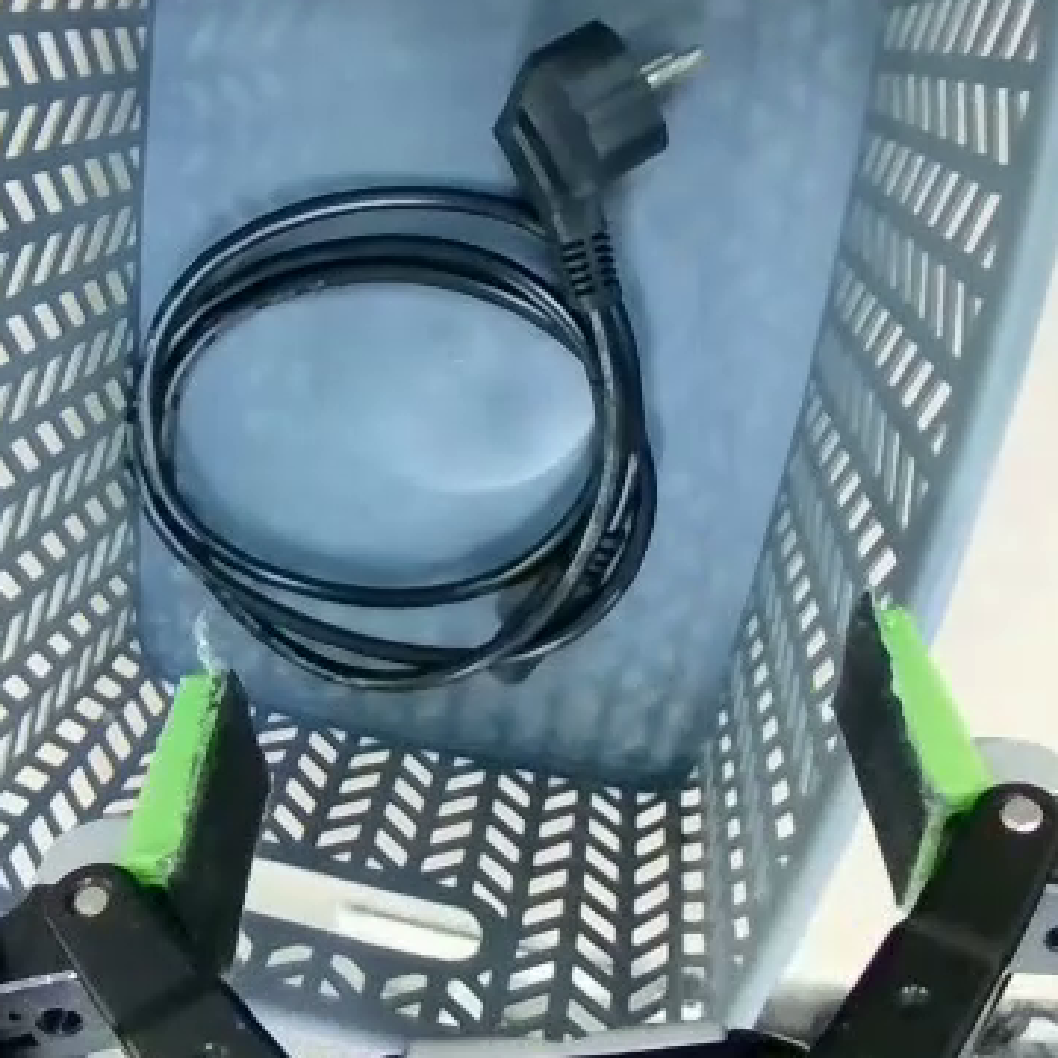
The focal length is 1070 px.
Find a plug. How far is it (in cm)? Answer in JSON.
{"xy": [579, 122], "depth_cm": 23.8}
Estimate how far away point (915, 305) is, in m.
0.201
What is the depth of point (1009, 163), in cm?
15.7
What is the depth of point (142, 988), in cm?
8.2
